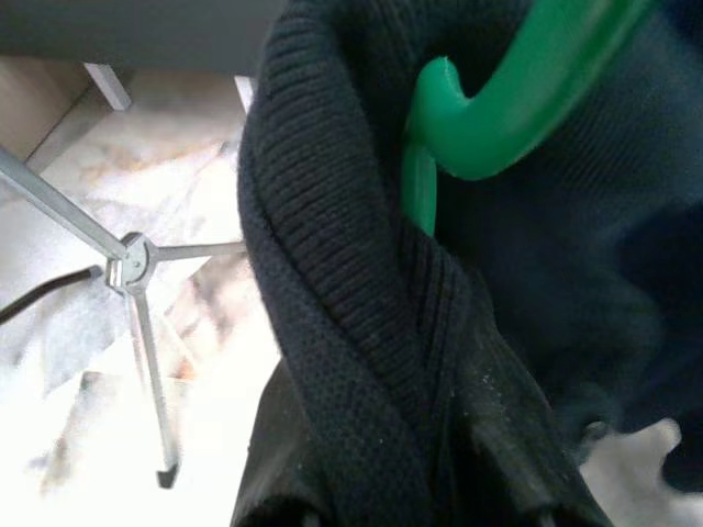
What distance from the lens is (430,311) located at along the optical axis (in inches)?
2.50

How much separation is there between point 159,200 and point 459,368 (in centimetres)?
103.0

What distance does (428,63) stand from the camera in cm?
6.6

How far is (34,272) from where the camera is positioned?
897 mm

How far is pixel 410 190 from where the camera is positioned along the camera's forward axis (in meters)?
0.075

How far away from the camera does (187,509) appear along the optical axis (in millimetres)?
657

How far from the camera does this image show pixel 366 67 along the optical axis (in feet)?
0.215

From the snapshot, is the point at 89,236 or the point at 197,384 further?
the point at 197,384

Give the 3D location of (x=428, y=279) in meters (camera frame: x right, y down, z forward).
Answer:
(0.011, 0.002, 0.065)

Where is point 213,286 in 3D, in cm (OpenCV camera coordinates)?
(-26.6, 3.8, 85.5)

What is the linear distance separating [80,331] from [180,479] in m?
0.349

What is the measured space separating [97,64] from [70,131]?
0.995ft

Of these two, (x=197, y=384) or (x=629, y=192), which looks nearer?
(x=629, y=192)

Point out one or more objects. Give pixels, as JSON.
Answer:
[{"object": "green hanger", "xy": [494, 122]}]

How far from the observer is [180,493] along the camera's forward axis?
2.195 ft

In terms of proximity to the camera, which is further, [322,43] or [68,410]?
[68,410]

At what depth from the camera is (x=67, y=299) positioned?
2.808ft

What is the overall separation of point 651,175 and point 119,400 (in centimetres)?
84.2
